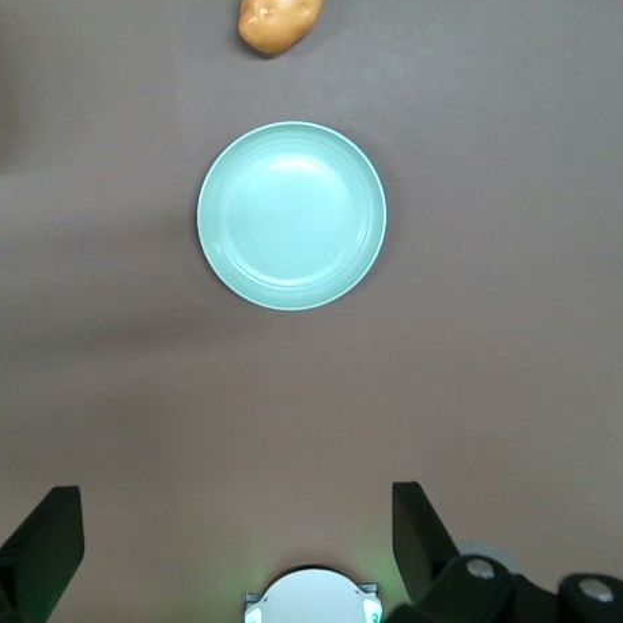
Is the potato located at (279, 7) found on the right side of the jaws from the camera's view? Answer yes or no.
Yes.
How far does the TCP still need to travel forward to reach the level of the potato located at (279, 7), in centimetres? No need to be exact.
35
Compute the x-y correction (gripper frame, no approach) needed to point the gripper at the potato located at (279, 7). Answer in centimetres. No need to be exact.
right: 1, up: 27
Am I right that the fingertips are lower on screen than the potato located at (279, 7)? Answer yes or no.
Yes.
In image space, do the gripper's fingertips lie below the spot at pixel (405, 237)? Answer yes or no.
Yes.
